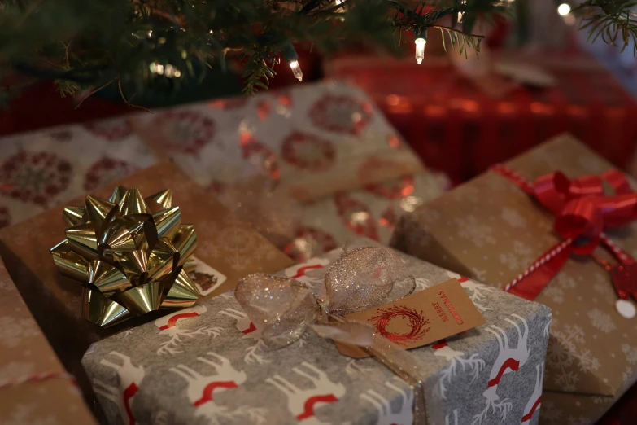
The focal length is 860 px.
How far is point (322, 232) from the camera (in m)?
0.715
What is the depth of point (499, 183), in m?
0.646
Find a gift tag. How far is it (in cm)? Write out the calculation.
Pixel: (419, 318)
Opposite edges: (336, 343), (474, 305)
Size in pixels = √((474 - 336)² + (343 - 305)²) = 143 px
Physical size ≈ 8.3 cm
Distance from the camera = focal length · physical size / size in pixels = 860 · 8.3 / 143 = 49.9 cm
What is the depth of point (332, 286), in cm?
50.2
